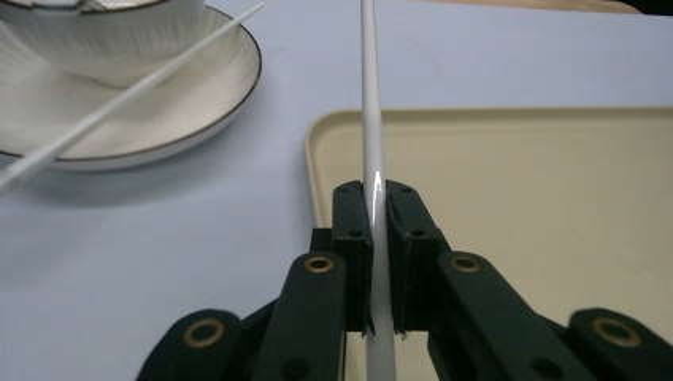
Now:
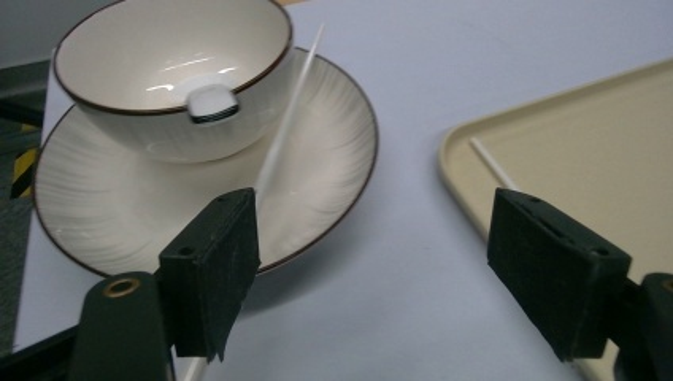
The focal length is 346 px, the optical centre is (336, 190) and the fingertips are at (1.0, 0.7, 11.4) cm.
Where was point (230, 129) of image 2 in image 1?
[105, 44]
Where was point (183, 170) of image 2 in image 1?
[85, 87]
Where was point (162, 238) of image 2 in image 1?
[37, 133]
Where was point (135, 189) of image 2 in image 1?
[36, 92]
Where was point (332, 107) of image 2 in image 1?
[239, 71]
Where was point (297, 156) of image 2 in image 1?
[188, 101]
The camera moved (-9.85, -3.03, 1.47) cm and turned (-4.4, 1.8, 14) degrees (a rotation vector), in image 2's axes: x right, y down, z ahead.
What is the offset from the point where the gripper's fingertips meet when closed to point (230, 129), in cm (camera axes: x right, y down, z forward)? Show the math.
Match in image 1: (105, 44)
Lens distortion: small
With the camera's turn undone = (105, 44) rotated by (4.4, -1.8, -14) degrees = (48, 74)
Parallax in x = 48 - 230 = -182 px
Pixels from centre = 48 - 336 = -288 px
Depth = (focal length × move right - pixels from centre × move ahead) / parallax = (346 × (-9.85) - (-288) × 1.47) / (-182) = (-3408.1 - (-423.36)) / (-182) = -2984.74 / (-182) = 16.4 cm
Right of the camera = (x - centre x) × depth / focal length = (230 - 336) × 16.4 / 346 = -5.0 cm
Down from the camera = (y - centre y) × depth / focal length = (129 - 190) × 16.4 / 346 = -2.9 cm
Offset = (right, down, depth) - fingertips = (-5.0, -2.9, 16.4) - (1.0, 0.7, 11.4) = (-6.0, -3.6, 5.0) cm
Would the fingertips close on that exact spot? no
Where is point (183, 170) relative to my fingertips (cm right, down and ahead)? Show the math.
Match in image 1: (85, 87)
Lens distortion: small
With the camera's turn undone = (85, 87) rotated by (4.4, -1.8, -14) degrees = (41, 124)
Parallax in x = 41 - 183 = -142 px
Pixels from centre = 41 - 336 = -295 px
Depth = (focal length × move right - pixels from centre × move ahead) / parallax = (346 × (-9.85) - (-295) × 1.47) / (-142) = (-3408.1 - (-433.65)) / (-142) = -2974.45 / (-142) = 20.9 cm
Right of the camera = (x - centre x) × depth / focal length = (183 - 336) × 20.9 / 346 = -9.2 cm
Down from the camera = (y - centre y) × depth / focal length = (170 - 190) × 20.9 / 346 = -1.2 cm
Offset = (right, down, depth) - fingertips = (-9.2, -1.2, 20.9) - (1.0, 0.7, 11.4) = (-10.2, -1.9, 9.5) cm
Would the fingertips close on that exact spot? no
